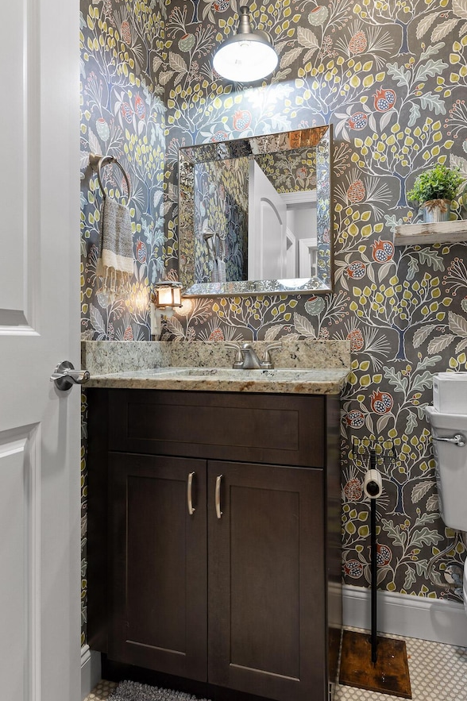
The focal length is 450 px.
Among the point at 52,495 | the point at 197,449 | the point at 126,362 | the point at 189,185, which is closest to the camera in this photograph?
the point at 52,495

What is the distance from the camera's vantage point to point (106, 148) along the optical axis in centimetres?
159

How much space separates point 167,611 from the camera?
1.38 meters

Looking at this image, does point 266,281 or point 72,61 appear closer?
point 72,61

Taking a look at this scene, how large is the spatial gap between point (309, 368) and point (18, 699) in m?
1.31

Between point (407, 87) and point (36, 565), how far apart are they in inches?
76.3

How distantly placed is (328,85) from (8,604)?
197 centimetres

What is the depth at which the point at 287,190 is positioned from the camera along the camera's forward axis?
6.14 feet

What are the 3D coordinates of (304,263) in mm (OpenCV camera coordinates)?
(288, -355, 1833)

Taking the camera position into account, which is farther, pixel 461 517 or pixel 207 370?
pixel 207 370

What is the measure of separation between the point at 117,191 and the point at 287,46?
3.15ft

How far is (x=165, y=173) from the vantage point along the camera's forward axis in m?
2.04

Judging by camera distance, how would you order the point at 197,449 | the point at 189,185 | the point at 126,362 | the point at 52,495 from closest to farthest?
the point at 52,495 → the point at 197,449 → the point at 126,362 → the point at 189,185

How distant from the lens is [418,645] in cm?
167

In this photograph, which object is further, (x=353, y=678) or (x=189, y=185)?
(x=189, y=185)

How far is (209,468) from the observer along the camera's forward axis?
1.34 m

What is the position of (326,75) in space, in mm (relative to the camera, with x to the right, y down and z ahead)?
(372, -1107, 1799)

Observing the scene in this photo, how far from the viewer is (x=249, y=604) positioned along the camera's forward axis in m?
1.30

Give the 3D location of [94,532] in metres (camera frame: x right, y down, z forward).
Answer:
(-0.44, 0.58, 1.47)

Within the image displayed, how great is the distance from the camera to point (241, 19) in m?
1.79

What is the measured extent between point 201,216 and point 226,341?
1.89 feet

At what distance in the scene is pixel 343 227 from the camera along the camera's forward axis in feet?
5.88

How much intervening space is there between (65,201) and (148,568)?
3.53ft
